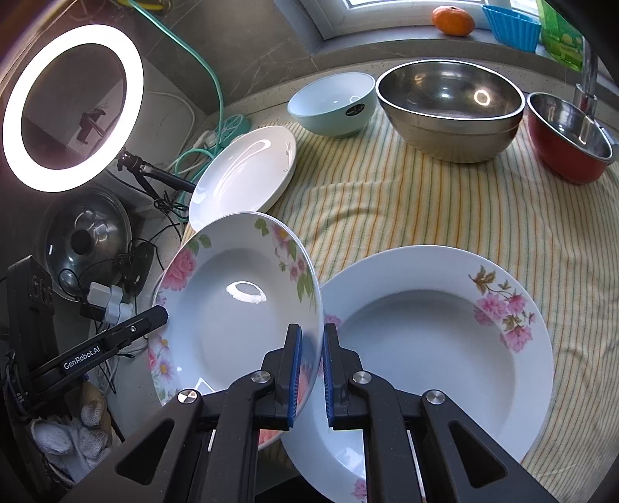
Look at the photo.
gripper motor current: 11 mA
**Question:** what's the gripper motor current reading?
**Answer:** The gripper motor current is 11 mA.

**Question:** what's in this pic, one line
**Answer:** A robot gripper holding a floral plate over a counter with a striped cloth, more dishes and a bright ring light.

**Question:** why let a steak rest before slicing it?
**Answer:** Resting helps the meat hold on to its juices when it's cut.

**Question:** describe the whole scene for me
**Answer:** A black gripper is holding a white plate with pink flowers, with a similar floral plate lying on a striped cloth next to it. Behind them are a plain white dish, a pale bowl, a steel bowl and a red pot by a window. On the left there's a lit ring light, a glass lid and a tangle of cables.

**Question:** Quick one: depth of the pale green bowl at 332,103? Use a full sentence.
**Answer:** The pale green bowl at 332,103 sits 26 cm from the camera.

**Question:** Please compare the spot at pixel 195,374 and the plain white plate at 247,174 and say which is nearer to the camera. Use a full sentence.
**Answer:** Depth-wise, of the spot at pixel 195,374 and the plain white plate at 247,174, the nearer is the spot at pixel 195,374.

